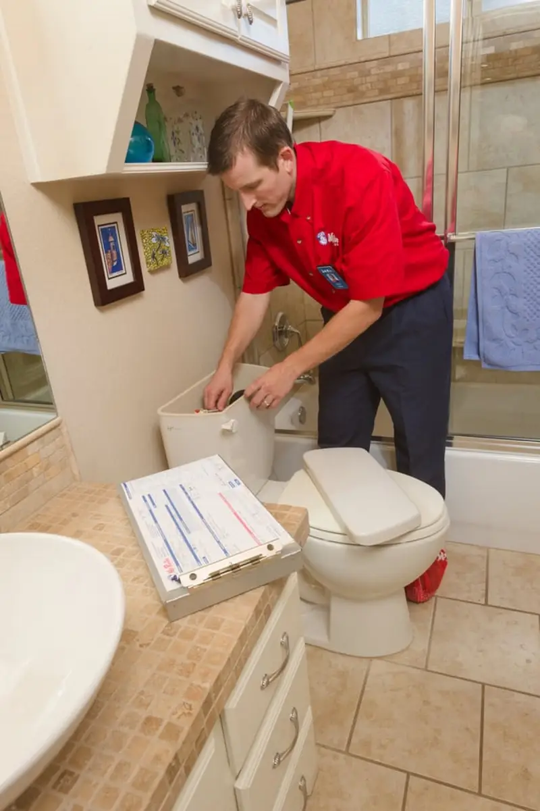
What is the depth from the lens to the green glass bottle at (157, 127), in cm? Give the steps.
Opposite edges: (149, 83), (161, 162)
True span across the view ≈ 20.1 cm
Apparent span = √((161 − 149)² + (162 − 83)²) = 80 px
Focal length ≈ 550 px
Depth = focal length × true span ÷ apparent span = 550 × 20.1 ÷ 80 = 138.2 cm
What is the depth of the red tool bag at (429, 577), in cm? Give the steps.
Opposite edges: (447, 559), (407, 600)
True span across the view ≈ 17.4 cm
Apparent span = √((447 − 407)² + (600 − 559)²) = 57 px
Depth = focal length × true span ÷ apparent span = 550 × 17.4 ÷ 57 = 167.9 cm
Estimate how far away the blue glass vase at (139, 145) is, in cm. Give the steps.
Opposite edges: (138, 122), (129, 163)
True span across the view ≈ 9.7 cm
Apparent span = √((138 − 129)² + (163 − 122)²) = 42 px
Depth = focal length × true span ÷ apparent span = 550 × 9.7 ÷ 42 = 127.0 cm
